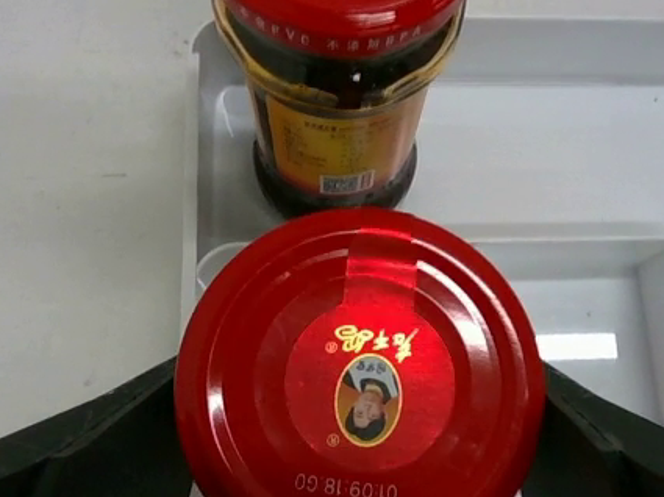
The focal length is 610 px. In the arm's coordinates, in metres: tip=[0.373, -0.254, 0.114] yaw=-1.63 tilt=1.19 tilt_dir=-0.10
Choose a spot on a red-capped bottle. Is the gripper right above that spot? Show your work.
Red-capped bottle: pixel (358, 382)
Going straight down, the gripper lands at: (355, 364)
Offset right in the picture ≈ -0.003 m
Offset up in the picture ≈ -0.012 m
Picture right, in the arm's axes = (cos(yaw), sin(yaw)) = (cos(-1.63), sin(-1.63)) = (-0.059, -0.998)
Picture up, in the arm's axes = (-sin(yaw), cos(yaw)) = (0.998, -0.059)
Move = offset right × picture right + offset up × picture up = -0.003 × (-0.059, -0.998) + (-0.012) × (0.998, -0.059) = (-0.012, 0.004) m
New position = tip + move = (0.373, -0.254) + (-0.012, 0.004) = (0.361, -0.250) m
Distance to move = √((-0.012)² + 0.004²) = 0.013 m
Lined up (within 0.02 m)? 0.013 < 0.02, so yes
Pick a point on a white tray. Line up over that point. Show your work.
White tray: pixel (589, 30)
Going straight down, the gripper lands at: (355, 364)
Offset right in the picture ≈ 0.101 m
Offset up in the picture ≈ 0.153 m
Picture right, in the arm's axes = (cos(yaw), sin(yaw)) = (cos(-1.63), sin(-1.63)) = (-0.059, -0.998)
Picture up, in the arm's axes = (-sin(yaw), cos(yaw)) = (0.998, -0.059)
Move = offset right × picture right + offset up × picture up = 0.101 × (-0.059, -0.998) + 0.153 × (0.998, -0.059) = (0.147, -0.110) m
New position = tip + move = (0.373, -0.254) + (0.147, -0.110) = (0.520, -0.364) m
Distance to move = √(0.147² + (-0.110)²) = 0.184 m
Lined up to begin with (within 0.02 m)? 0.184 ≥ 0.02, so no
